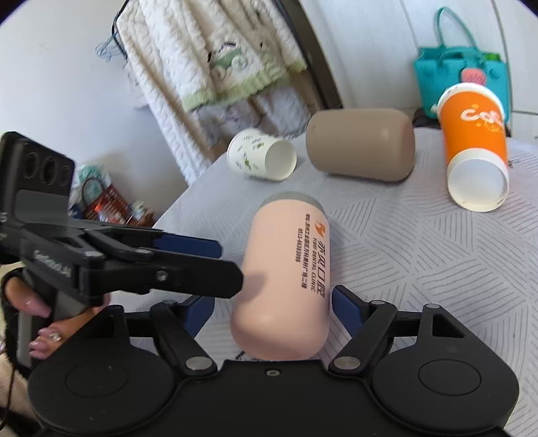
### The tan cup at pixel [360, 148] doesn't move. Which direction in the frame, up or down, does the pink cup at pixel [286, 269] have to travel to reach it?
up

### Someone wants to drag the tan cup at pixel [360, 148] to the orange cup at pixel [474, 145]. Do they drag it right or left in the picture?
right

### Which way does the tan cup at pixel [360, 148] need to move relative to the camera to reach the fluffy white robe, farther or closer?
farther

### If the white paper cup at pixel [259, 158] stays put, which way does the tan cup at pixel [360, 148] go to reach it, right or left?
left

### For reaching the white paper cup at pixel [259, 158], does the pink cup at pixel [286, 269] go up or down in the picture?
up

### quick one: does the fluffy white robe move right or left to get to the tan cup at pixel [360, 148]?
right

